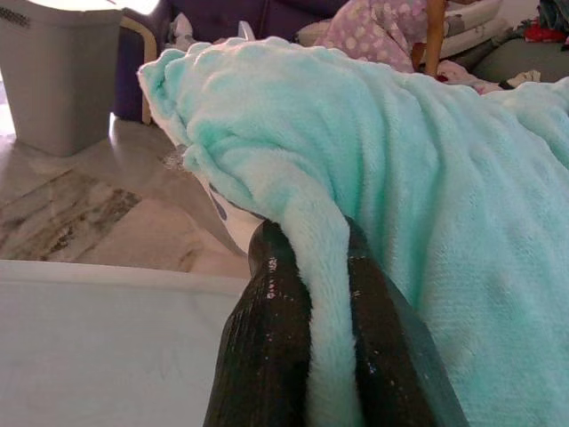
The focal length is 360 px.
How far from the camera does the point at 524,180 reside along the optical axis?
0.369 feet

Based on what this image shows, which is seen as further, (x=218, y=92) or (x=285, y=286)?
(x=218, y=92)

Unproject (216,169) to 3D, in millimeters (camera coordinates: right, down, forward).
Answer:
(-18, -12, 96)

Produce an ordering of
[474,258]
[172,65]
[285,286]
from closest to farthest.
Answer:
[285,286]
[474,258]
[172,65]

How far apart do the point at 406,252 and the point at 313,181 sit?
3.2cm

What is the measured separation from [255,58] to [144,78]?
0.182 feet

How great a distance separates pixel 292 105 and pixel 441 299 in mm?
64

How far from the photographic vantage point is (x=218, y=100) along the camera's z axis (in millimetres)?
110

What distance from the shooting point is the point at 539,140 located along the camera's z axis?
13.3cm

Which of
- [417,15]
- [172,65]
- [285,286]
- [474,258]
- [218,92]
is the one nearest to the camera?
[285,286]

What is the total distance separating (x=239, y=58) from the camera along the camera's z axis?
0.125 metres

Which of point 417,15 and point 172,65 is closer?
point 172,65

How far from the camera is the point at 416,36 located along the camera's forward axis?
3.652 ft

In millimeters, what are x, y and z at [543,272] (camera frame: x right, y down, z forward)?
(66, 14, 92)

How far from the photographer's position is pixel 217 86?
0.377ft

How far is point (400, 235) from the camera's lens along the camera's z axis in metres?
0.096

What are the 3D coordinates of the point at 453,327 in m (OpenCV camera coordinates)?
(0.037, 0.025, 0.080)

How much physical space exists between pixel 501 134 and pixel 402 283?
73 millimetres

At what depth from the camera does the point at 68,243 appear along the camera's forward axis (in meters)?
1.125

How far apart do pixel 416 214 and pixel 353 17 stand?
126.4 cm

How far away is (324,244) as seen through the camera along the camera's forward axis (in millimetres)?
67

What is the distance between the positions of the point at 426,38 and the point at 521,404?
1.242 meters

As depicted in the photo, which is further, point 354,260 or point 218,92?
point 218,92
